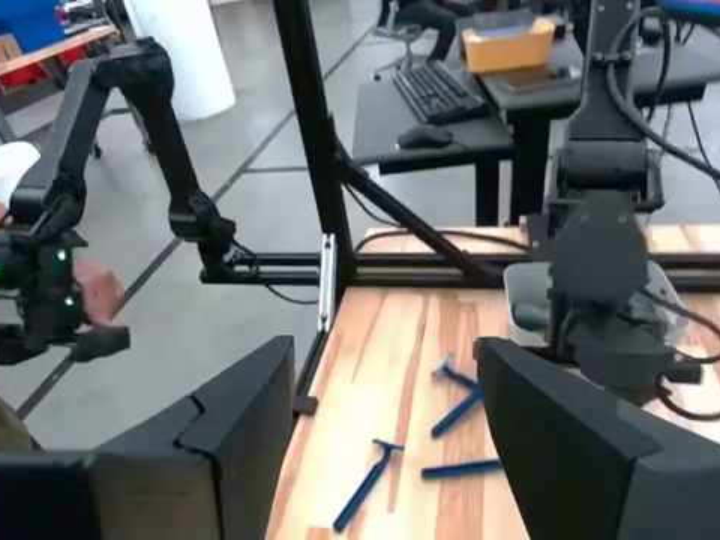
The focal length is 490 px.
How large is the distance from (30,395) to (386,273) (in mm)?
1948

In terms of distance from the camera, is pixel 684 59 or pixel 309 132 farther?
pixel 684 59

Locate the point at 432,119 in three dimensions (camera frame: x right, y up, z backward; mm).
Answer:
(173, 362, -1174)

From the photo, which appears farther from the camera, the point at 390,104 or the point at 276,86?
the point at 276,86

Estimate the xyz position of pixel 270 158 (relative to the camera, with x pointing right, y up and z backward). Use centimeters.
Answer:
(-67.9, 84.5, -366.0)

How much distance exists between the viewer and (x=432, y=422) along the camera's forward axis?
595 millimetres

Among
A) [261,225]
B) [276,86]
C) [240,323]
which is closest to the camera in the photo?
[240,323]

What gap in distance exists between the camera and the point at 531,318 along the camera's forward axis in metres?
0.653

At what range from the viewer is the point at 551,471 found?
76mm

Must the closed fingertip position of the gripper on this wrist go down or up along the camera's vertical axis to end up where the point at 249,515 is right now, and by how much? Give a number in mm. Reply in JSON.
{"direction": "down", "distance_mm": 19}

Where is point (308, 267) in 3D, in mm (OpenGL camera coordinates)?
(-94, 4, -877)

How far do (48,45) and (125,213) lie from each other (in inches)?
49.00

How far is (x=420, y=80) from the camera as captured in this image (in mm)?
1402

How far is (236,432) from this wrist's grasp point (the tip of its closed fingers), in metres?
0.050

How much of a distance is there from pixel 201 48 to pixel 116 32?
70.4 centimetres

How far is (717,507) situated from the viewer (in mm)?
47

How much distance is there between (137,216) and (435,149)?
2723 mm

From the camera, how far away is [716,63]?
103.2 centimetres

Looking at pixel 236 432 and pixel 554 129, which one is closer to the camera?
pixel 236 432

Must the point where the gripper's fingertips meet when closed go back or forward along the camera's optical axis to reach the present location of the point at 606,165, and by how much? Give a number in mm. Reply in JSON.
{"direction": "forward", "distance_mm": 293}

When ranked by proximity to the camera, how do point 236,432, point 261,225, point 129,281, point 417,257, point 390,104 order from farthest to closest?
point 261,225 > point 129,281 > point 390,104 > point 417,257 > point 236,432

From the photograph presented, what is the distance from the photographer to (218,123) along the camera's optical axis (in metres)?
4.548

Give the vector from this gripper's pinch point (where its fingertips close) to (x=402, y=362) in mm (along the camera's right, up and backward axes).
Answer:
(53, -110, -572)

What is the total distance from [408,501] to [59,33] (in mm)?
3916

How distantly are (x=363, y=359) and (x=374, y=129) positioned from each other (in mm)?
706

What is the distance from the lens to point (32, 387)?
80.55 inches

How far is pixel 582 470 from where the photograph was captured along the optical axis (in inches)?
2.68
